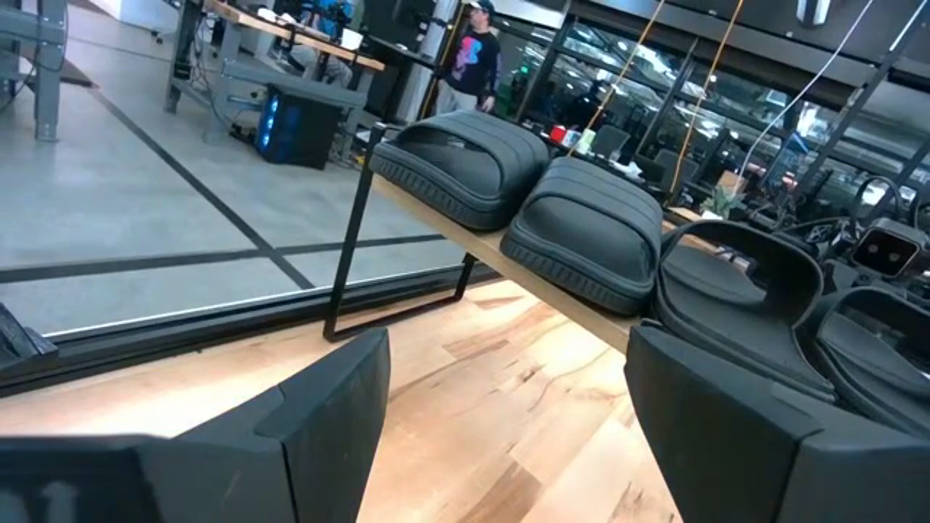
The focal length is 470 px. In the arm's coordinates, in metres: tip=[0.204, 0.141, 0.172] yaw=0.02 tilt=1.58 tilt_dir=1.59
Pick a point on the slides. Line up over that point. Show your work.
Slides: pixel (581, 224)
Spot straight below the gripper: below the image
Error right in the image ≈ 0.055 m
Error up in the image ≈ 0.164 m
Image right, in the arm's axes = (cos(yaw), sin(yaw)) = (cos(0.02), sin(0.02)) = (1.000, 0.020)
Image up, in the arm's axes = (-sin(yaw), cos(yaw)) = (-0.020, 1.000)
Move = error right · image right + error up · image up = 0.055 · (1.000, 0.020) + 0.164 · (-0.020, 1.000) = (0.052, 0.165) m
New position = tip + move = (0.204, 0.141) + (0.052, 0.165) = (0.256, 0.306) m
Distance to move = √(0.052² + 0.165²) = 0.173 m
Lined up to begin with (within 0.02 m)? 0.173 ≥ 0.02, so no
